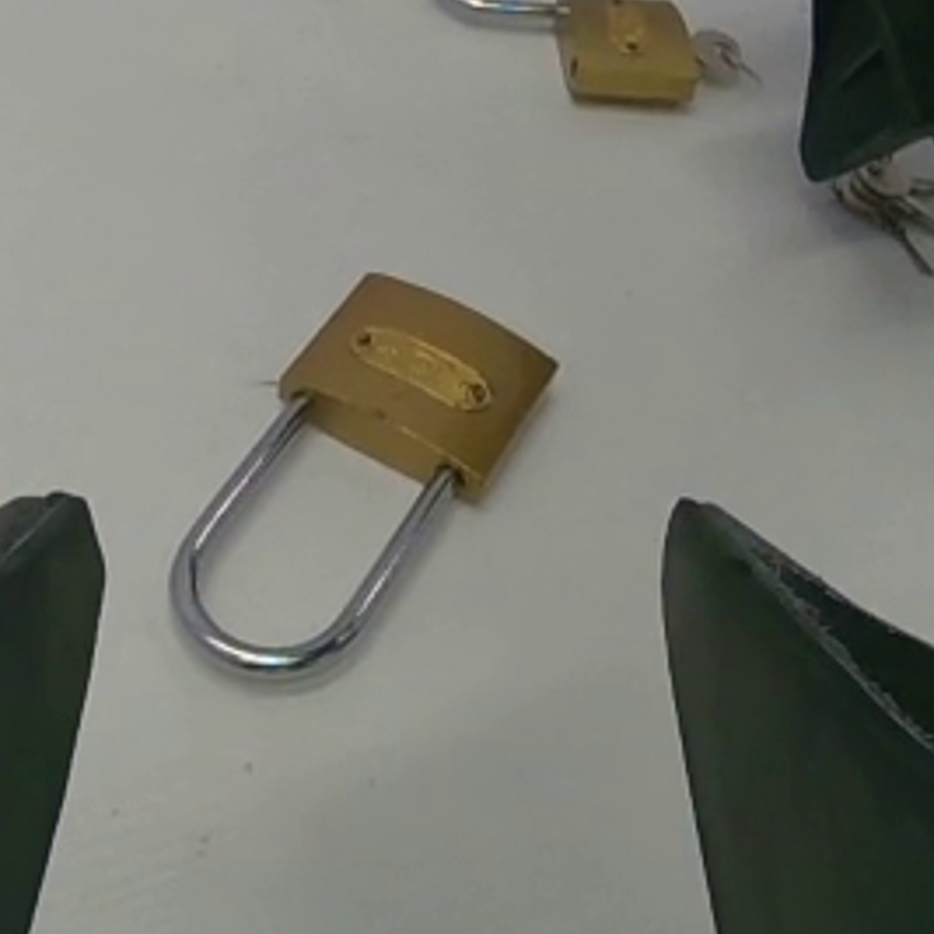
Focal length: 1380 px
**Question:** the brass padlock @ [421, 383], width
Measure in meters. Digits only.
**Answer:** 0.046

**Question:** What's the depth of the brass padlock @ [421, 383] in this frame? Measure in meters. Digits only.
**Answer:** 0.336

